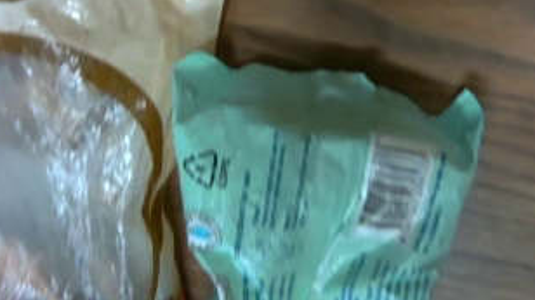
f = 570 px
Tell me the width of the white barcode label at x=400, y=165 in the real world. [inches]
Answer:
It measures about 0.6 inches.
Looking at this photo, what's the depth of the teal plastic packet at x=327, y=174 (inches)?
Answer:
5.5 inches from the camera.
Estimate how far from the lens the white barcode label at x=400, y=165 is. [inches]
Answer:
Estimated at 5.4 inches.
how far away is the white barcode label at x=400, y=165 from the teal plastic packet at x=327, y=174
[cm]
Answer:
They're about 1.8 centimeters apart.
